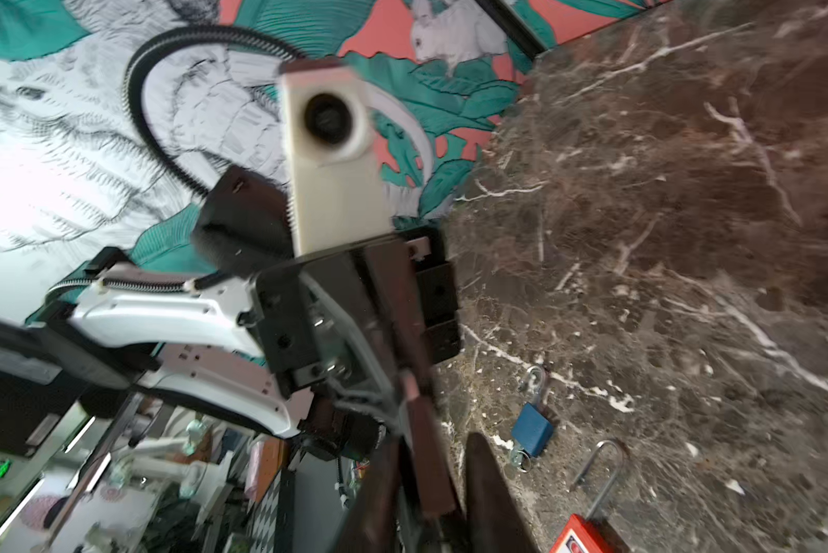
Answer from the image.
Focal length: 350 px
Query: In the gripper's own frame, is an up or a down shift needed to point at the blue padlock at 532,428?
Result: down
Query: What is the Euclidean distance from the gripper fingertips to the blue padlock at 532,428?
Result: around 0.289 metres
